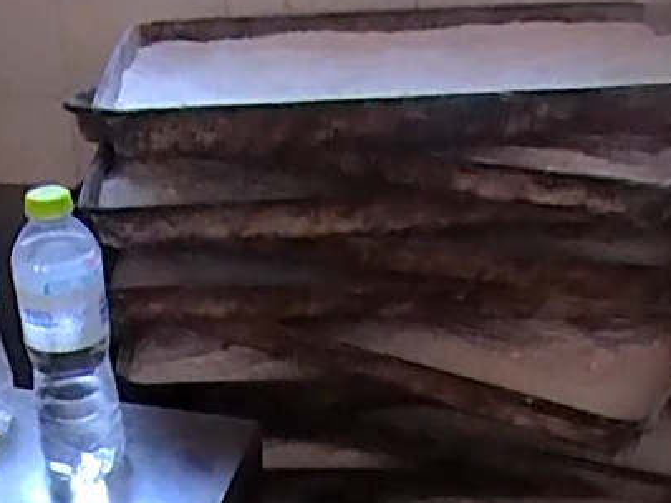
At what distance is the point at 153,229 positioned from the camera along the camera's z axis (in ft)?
2.639

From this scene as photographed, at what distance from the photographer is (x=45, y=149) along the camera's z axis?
1392 mm

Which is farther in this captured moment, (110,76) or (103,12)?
(103,12)

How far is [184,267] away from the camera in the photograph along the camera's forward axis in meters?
0.925

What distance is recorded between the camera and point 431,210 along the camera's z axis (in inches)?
32.94

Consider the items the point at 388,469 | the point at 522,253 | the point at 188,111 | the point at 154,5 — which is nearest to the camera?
the point at 188,111

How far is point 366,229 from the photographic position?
0.831 meters

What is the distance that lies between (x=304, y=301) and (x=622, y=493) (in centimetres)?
33.0

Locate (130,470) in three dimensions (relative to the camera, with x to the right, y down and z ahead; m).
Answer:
(-0.162, 0.174, 0.741)

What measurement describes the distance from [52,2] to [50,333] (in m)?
0.731

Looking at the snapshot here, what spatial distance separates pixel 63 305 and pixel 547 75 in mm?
609

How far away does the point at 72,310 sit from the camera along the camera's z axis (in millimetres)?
648

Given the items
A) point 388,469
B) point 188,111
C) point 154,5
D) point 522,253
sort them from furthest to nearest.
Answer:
point 154,5 → point 388,469 → point 522,253 → point 188,111

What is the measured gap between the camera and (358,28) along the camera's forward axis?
1.121 m

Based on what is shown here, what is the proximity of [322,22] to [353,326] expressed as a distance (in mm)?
391

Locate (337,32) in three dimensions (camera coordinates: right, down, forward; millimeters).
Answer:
(1, -255, 1111)

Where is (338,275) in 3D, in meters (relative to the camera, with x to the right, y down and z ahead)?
(0.003, 0.022, 0.896)

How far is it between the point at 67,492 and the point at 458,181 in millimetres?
399

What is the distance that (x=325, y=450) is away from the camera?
95.9cm

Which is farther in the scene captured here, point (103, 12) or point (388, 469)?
point (103, 12)

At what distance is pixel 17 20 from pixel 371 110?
0.722 metres

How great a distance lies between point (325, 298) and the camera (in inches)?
35.04

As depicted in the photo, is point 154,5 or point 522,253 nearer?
point 522,253
